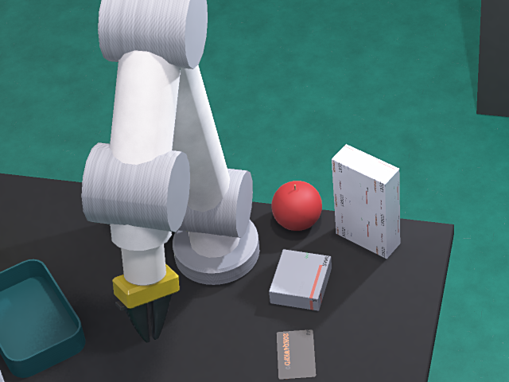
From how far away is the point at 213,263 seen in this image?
2.136m

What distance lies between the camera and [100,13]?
1706 mm

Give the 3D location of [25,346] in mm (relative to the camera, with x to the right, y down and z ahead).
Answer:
(-341, 232, 2096)

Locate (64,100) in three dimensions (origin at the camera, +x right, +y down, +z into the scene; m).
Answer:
(-0.468, -0.223, 3.466)

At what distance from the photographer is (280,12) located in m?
3.634

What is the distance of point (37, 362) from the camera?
6.720 ft

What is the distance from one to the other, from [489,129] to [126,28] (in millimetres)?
1723

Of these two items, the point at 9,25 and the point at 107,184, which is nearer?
the point at 107,184

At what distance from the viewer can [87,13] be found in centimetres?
369.8

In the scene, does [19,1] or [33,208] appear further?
[19,1]

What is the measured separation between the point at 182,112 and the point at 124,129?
5.38 inches

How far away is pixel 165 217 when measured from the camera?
5.649ft

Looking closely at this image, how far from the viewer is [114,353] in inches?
81.76

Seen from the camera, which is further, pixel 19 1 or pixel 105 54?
pixel 19 1

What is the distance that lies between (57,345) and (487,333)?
1119mm

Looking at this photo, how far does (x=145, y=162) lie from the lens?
172.8cm

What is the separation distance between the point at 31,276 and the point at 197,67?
1.782 ft

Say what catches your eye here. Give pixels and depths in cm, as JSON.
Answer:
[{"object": "card", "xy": [296, 354], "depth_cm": 204.7}]
